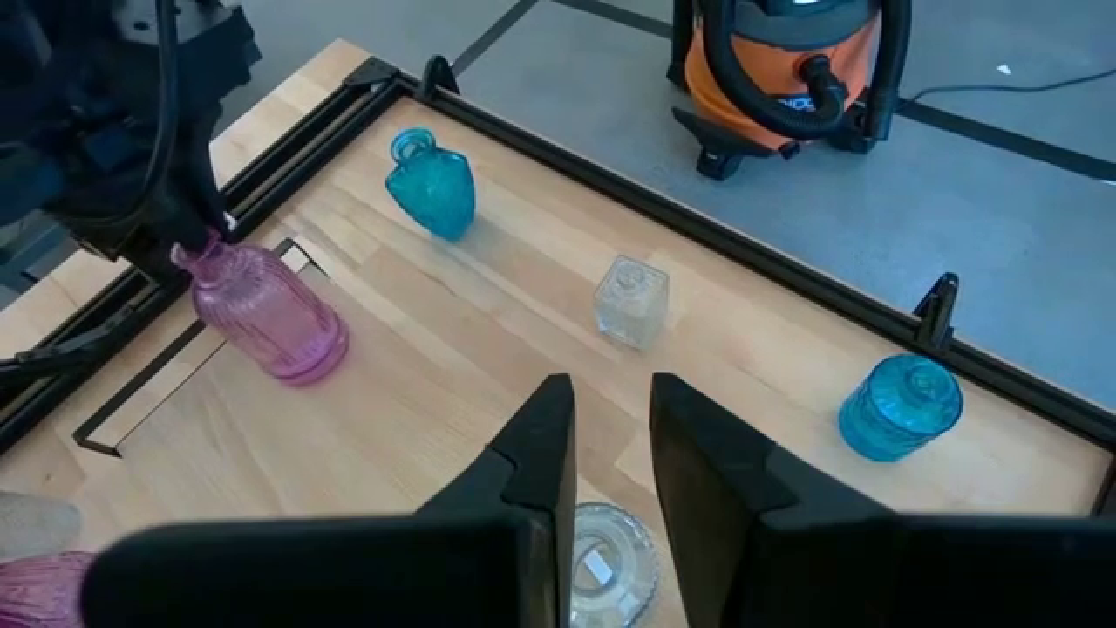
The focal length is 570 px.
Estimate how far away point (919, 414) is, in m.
0.40
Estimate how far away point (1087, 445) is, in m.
0.45
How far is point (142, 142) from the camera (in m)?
0.27
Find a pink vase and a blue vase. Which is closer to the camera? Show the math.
Pink vase: at (257, 304), depth ≈ 35.3 cm
Blue vase: at (431, 189), depth ≈ 58.0 cm
Compare the depths: 35.3 < 58.0
Closer: pink vase
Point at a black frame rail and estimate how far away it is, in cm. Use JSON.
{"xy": [377, 86], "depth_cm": 78.4}
